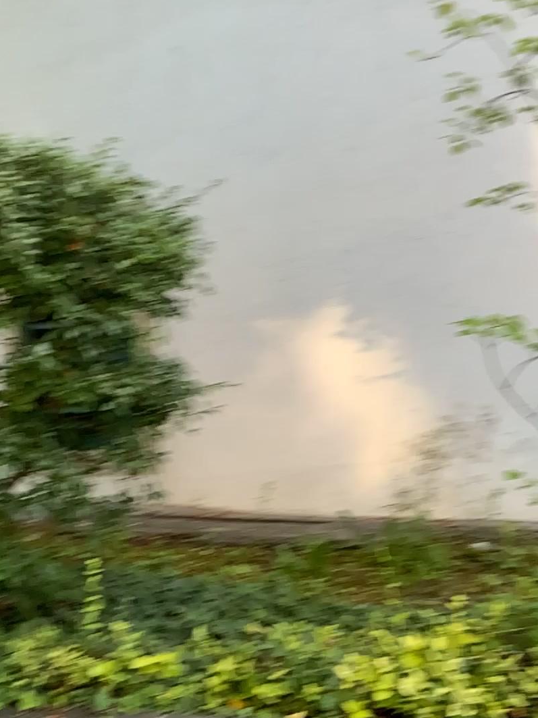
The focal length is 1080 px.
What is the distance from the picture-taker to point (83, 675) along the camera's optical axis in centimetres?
264

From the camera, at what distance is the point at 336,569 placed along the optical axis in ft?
11.7

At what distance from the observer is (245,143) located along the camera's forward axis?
3.68 m

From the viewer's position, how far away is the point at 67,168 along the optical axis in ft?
8.78

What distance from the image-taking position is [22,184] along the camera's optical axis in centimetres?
262

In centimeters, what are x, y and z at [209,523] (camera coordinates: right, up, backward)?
(-23, -64, -417)

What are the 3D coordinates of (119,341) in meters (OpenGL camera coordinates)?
(-0.39, 0.05, -2.75)

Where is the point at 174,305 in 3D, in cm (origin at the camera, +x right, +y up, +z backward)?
(-25, 14, -284)

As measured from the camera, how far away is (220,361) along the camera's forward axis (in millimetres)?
3114

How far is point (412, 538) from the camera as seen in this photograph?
13.4 ft

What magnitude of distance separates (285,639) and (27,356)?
97 cm

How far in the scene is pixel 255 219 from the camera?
12.1 feet

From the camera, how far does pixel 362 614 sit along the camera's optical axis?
2.89 meters
